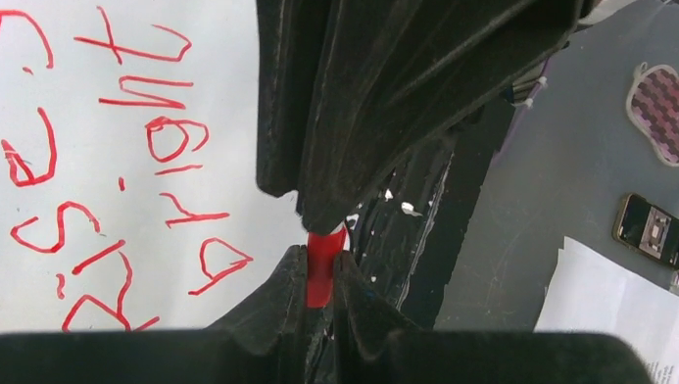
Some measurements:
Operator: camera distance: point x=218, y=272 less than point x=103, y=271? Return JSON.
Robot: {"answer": false}
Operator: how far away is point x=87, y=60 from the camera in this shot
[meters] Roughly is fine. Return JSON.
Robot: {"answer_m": 0.27}
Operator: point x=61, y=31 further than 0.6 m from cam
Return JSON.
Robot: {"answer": false}
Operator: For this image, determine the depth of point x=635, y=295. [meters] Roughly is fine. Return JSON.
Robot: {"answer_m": 0.63}
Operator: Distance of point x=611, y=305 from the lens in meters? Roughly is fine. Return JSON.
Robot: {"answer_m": 0.61}
